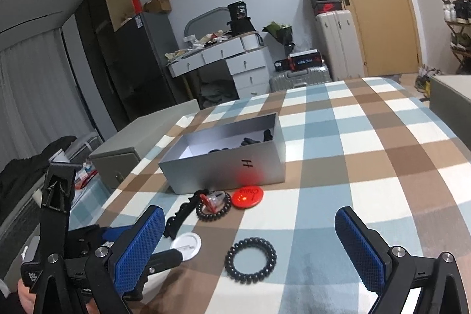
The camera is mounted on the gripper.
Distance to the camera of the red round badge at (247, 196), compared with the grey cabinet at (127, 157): closer.
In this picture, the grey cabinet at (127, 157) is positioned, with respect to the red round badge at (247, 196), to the left.
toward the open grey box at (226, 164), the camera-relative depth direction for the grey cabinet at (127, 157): closer
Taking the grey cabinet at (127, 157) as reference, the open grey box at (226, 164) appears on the right side in the photo.
